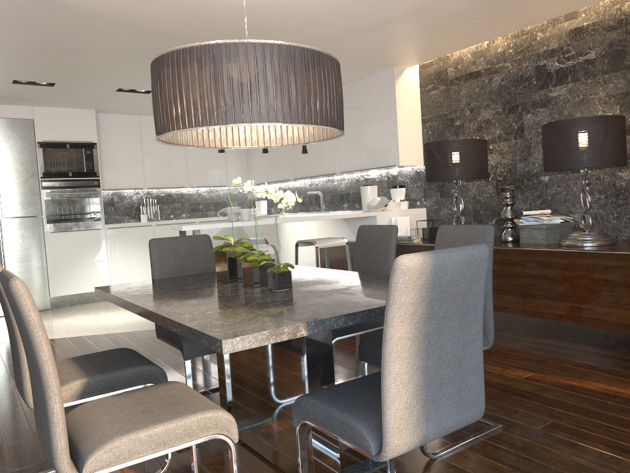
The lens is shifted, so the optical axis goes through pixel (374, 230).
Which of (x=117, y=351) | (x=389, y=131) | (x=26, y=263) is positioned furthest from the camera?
(x=26, y=263)

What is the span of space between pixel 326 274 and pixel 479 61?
3.40m

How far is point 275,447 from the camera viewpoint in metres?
2.28

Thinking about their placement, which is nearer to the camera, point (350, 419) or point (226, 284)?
point (350, 419)

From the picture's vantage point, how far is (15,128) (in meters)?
6.48

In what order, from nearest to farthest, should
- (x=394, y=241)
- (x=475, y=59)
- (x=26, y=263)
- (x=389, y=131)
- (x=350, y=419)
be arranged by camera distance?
(x=350, y=419)
(x=394, y=241)
(x=475, y=59)
(x=389, y=131)
(x=26, y=263)

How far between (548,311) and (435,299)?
282cm

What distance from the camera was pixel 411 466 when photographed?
225cm

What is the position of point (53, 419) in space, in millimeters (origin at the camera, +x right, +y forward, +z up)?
(-847, 1429, -497)

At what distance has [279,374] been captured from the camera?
2.20m

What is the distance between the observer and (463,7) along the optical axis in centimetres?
400

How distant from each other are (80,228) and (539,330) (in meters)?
5.80

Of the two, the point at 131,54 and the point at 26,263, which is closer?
the point at 131,54

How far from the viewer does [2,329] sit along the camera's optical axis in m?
5.62

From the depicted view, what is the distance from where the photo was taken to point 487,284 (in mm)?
2527

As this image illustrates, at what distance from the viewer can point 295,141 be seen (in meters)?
2.64

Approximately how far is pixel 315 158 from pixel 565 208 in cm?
346

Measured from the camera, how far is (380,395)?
173cm

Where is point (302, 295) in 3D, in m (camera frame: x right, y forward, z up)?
(-0.28, 2.08, -0.25)

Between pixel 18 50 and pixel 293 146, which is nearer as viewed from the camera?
pixel 18 50

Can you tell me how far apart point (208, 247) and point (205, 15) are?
5.69 ft

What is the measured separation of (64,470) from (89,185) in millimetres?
6366

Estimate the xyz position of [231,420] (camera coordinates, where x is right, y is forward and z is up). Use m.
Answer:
(-0.46, 1.72, -0.60)
